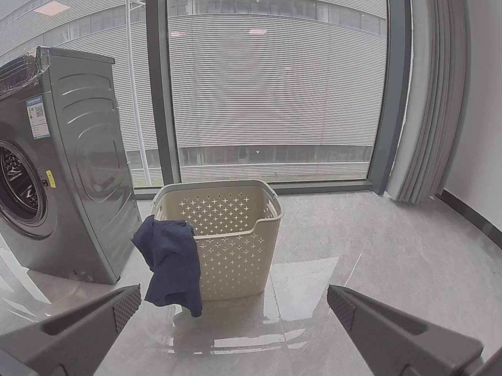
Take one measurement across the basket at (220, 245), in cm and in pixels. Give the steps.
Actual span ≈ 42.6 cm
Edges: (213, 180), (226, 299)
Apparent span = √((226 − 213)² + (299 − 180)²) = 120 px
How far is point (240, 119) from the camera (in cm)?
118.9
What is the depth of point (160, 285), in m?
0.451
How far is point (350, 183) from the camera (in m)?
1.374
